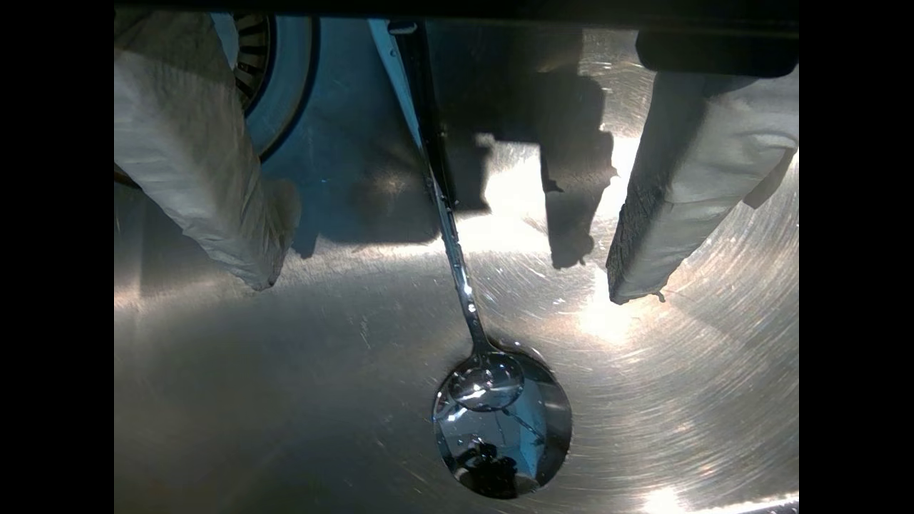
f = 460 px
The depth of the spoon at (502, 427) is one hundred seventy-three millimetres.
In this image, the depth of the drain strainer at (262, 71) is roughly one hundred eighty-three millimetres.
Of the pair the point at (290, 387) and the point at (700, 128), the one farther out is the point at (290, 387).
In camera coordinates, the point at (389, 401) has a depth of one hundred ninety-eight millimetres.
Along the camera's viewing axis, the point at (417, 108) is one hundred eighty-one millimetres out.
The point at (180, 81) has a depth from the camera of eighty-one millimetres.
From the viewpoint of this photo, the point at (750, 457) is one hundred eighty-four millimetres away.
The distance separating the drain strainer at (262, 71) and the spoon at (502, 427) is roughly one hundred sixty-five millimetres.
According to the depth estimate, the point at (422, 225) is one hundred eighty-nine millimetres from the camera.
